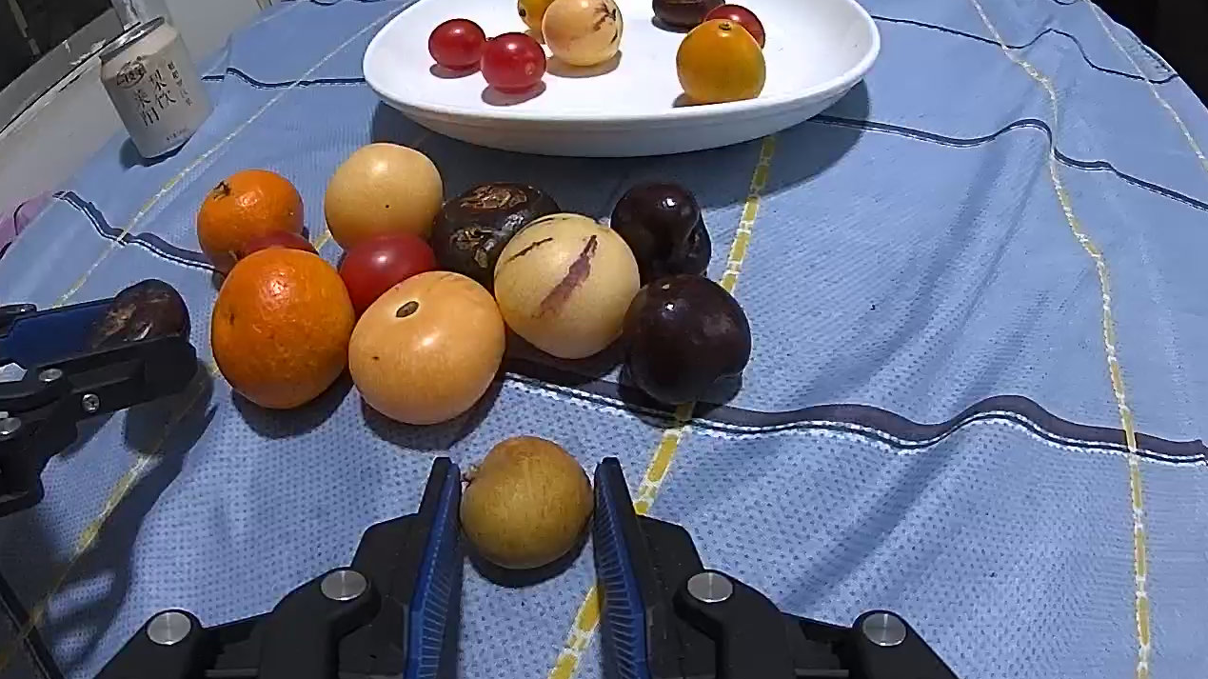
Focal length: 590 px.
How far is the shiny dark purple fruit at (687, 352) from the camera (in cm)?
14.4
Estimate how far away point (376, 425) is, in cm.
16.0
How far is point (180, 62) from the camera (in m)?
0.315
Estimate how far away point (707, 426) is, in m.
0.145
